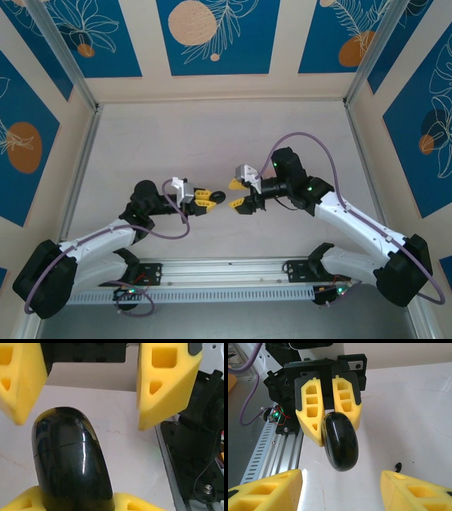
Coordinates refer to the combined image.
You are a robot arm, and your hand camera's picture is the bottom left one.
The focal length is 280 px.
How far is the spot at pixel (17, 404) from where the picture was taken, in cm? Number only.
12

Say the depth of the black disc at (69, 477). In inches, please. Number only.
3

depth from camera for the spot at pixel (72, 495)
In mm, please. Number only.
71

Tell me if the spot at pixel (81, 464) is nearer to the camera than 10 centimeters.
yes

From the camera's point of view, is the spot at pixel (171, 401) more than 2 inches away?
yes

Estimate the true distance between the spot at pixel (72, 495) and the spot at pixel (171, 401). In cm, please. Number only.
7

